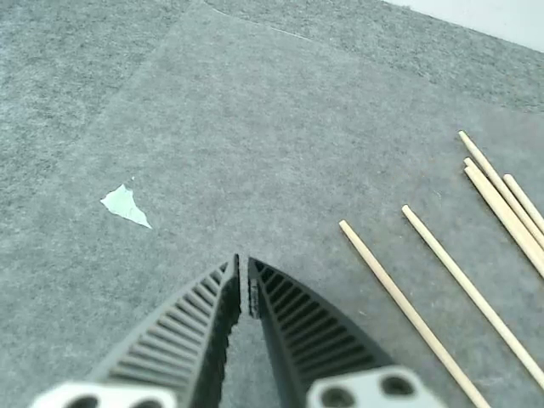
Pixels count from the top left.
Report the point-to-point distance between the small pale scrap at (125, 205) and pixel (315, 245). Measure in mm.
116
Let me know the depth of pixel (80, 252). Measure in mm.
208
Roughly how far is pixel (195, 309) from pixel (80, 252) in the actual scene? Measure in mm.
135
